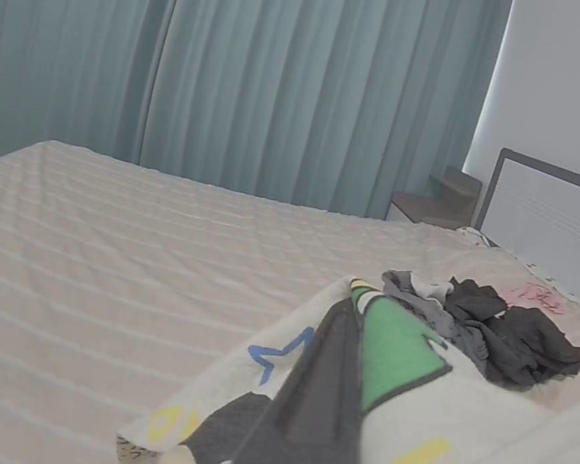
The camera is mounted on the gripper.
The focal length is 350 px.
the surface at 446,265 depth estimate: 108.9 centimetres
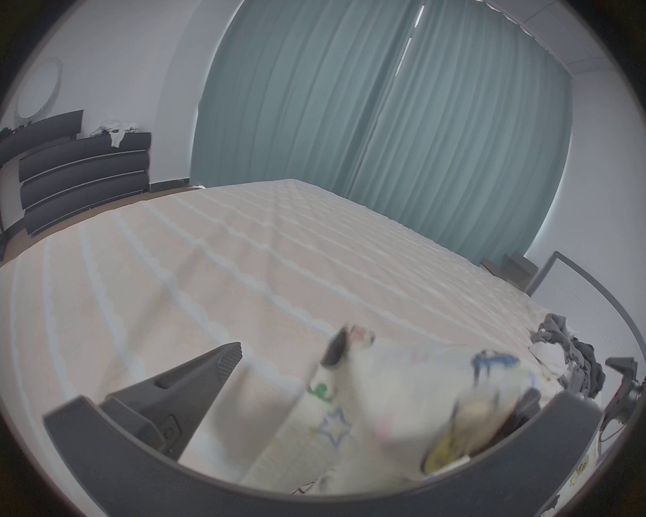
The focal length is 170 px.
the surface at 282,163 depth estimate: 125.2 centimetres
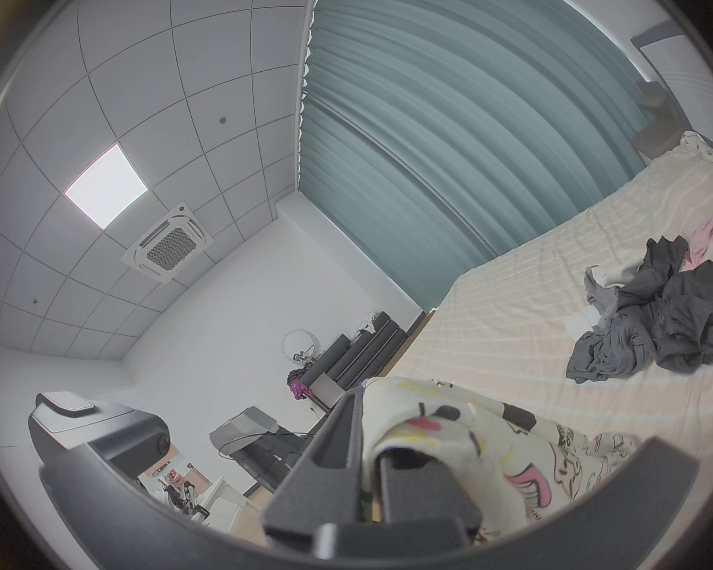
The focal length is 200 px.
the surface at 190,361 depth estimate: 247.9 centimetres
